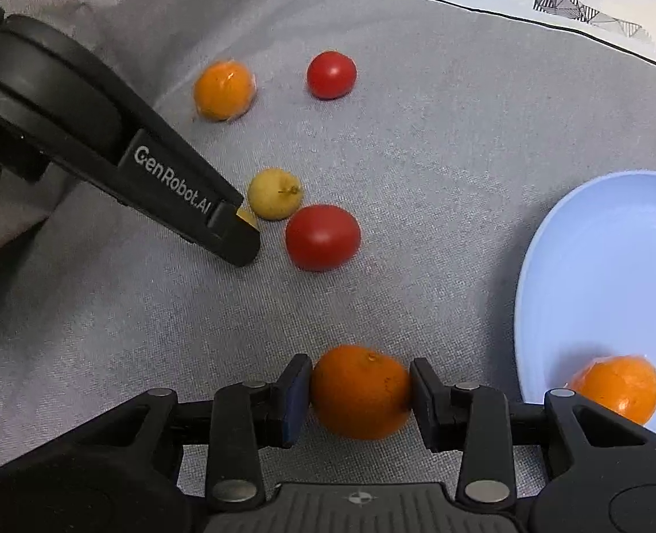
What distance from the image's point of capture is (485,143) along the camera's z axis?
9.29 inches

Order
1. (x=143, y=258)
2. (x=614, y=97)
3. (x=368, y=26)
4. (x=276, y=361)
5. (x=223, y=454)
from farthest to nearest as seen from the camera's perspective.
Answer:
(x=368, y=26) > (x=614, y=97) > (x=143, y=258) > (x=276, y=361) > (x=223, y=454)

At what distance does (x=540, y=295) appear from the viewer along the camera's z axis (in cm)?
17.5

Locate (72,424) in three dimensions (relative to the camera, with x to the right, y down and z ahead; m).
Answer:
(-0.131, 0.079, 0.180)

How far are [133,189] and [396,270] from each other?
0.14 meters

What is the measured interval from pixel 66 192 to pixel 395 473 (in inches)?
10.61

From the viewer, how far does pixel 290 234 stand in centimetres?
19.6

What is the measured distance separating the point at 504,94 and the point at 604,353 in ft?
0.60

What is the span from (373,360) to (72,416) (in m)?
0.16

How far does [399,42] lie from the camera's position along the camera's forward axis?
0.29 metres

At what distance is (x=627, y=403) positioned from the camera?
12.5 centimetres

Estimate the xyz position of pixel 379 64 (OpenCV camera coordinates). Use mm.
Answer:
(35, -145, 283)

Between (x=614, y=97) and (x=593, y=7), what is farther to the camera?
(x=593, y=7)

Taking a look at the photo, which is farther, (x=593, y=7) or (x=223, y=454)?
(x=593, y=7)

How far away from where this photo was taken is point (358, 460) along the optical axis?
161mm

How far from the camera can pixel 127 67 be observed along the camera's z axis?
10.56 inches

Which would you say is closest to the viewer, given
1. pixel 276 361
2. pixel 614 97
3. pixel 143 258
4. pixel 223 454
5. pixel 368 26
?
pixel 223 454

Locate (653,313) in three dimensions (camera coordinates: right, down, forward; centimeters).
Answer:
(16.0, 2.4, 16.7)

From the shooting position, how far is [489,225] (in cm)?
20.8

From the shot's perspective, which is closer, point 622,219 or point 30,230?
point 622,219

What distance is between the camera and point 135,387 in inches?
7.36

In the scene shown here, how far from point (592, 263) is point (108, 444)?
21.1 centimetres
